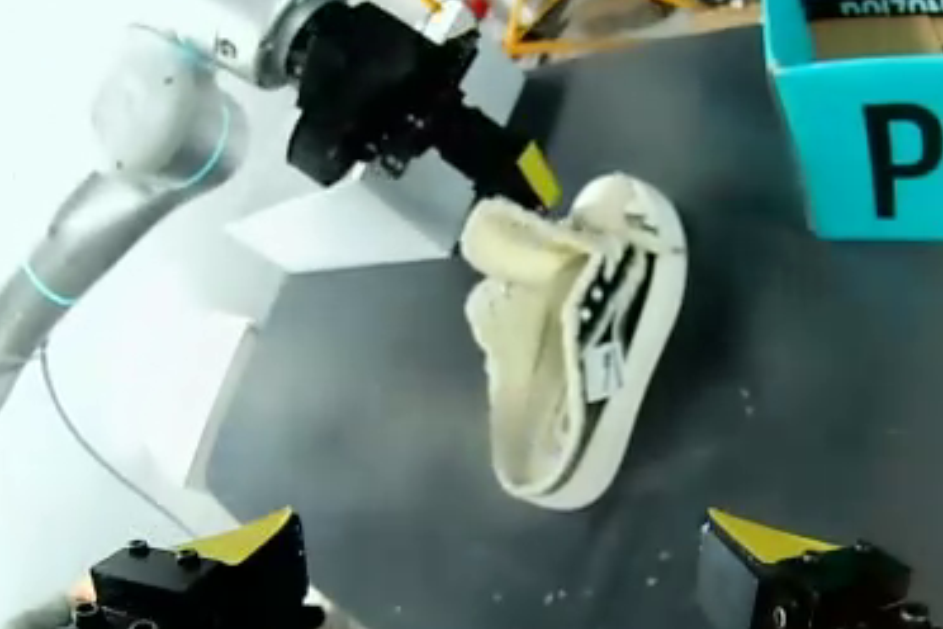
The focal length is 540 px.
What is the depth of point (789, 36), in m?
0.289
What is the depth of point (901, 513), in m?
0.230
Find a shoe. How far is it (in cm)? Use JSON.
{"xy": [571, 310], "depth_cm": 32.5}
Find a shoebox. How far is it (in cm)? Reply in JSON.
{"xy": [926, 87], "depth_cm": 18.3}
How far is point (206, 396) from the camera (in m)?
1.181
